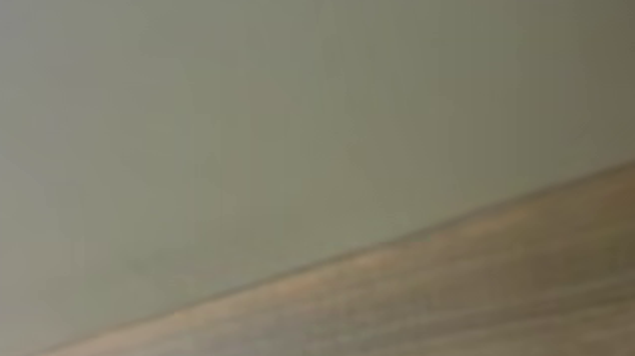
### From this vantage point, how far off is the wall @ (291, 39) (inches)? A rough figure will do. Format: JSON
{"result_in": 18}

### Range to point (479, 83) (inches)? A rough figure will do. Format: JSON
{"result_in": 19}

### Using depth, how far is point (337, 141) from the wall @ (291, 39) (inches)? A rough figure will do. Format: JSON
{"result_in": 4}

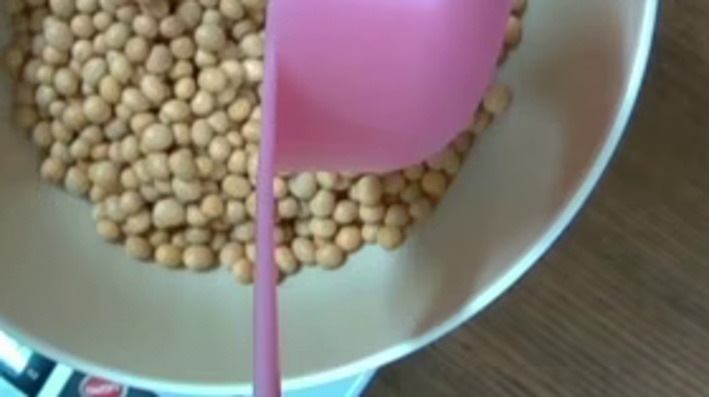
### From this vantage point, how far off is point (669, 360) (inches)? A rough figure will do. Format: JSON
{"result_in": 10}

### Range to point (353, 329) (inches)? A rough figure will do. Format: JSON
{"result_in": 7}

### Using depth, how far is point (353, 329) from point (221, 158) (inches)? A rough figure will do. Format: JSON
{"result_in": 2}

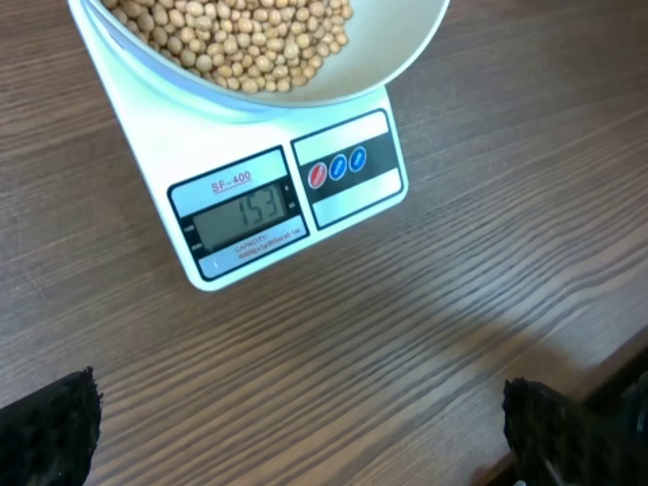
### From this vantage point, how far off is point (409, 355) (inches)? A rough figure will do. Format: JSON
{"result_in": 13}

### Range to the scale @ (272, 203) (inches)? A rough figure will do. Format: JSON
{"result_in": 10}

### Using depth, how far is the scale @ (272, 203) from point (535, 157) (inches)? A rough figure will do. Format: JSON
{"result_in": 9}

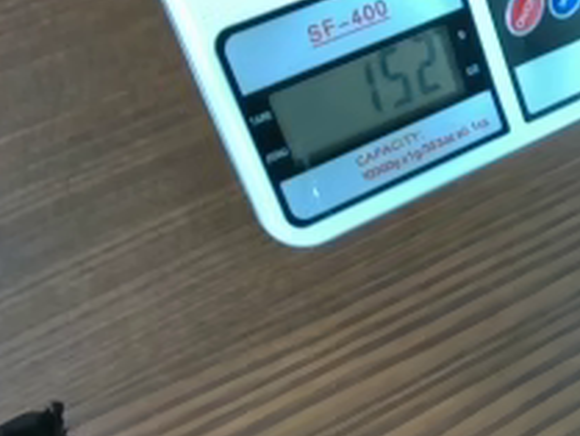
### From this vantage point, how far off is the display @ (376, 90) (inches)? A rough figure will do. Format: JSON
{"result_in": 10}

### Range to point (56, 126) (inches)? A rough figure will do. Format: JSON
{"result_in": 10}

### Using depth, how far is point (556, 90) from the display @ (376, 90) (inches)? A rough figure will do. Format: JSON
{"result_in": 2}

